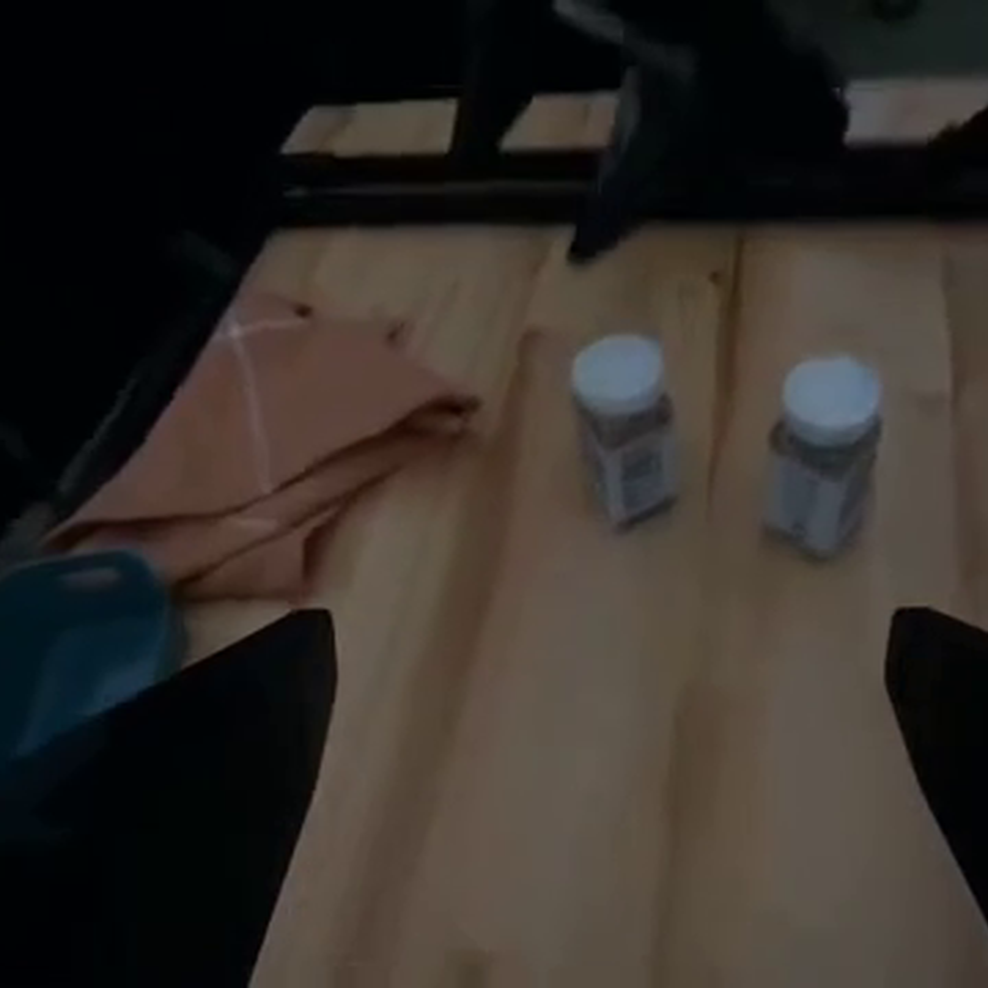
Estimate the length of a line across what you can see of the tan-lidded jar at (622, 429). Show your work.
Actual span ≈ 4.7 cm
Opposite edges: (579, 437), (671, 421)
Span in pixels = √((671 − 579)² + (437 − 421)²) = 93 px
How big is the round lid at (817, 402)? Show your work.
Actual span ≈ 4.2 cm
Opposite edges: (783, 402), (879, 402)
Span in pixels = 879 − 783 = 96 px
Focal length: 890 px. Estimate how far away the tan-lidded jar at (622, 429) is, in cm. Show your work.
Distance = focal length × actual span ÷ span in pixels = 890 × 4.7 ÷ 93 = 45.0 cm
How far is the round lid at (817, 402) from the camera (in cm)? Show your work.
Distance = focal length × actual span ÷ span in pixels = 890 × 4.2 ÷ 96 = 38.9 cm
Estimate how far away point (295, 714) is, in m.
0.090
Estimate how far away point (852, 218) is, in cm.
64.0
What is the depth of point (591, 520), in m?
0.519
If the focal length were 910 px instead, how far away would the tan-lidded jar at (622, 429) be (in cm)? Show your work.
Distance = focal length × actual span ÷ span in pixels = 910 × 4.7 ÷ 93 = 46.0 cm
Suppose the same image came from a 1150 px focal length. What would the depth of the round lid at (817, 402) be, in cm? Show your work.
Distance = focal length × actual span ÷ span in pixels = 1150 × 4.2 ÷ 96 = 50.3 cm
